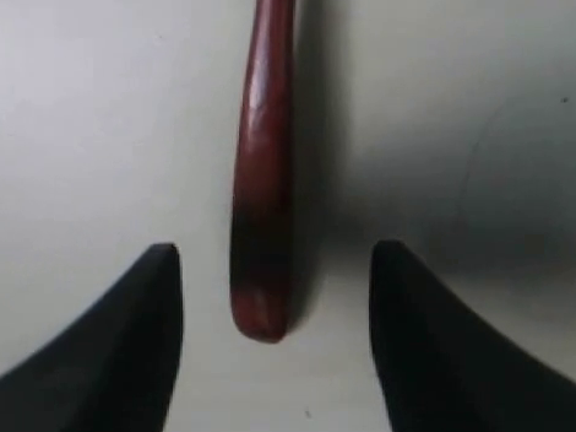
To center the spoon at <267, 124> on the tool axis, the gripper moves 0.2 cm to the left and 3.0 cm up.
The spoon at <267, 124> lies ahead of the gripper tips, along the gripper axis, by 1.3 cm.
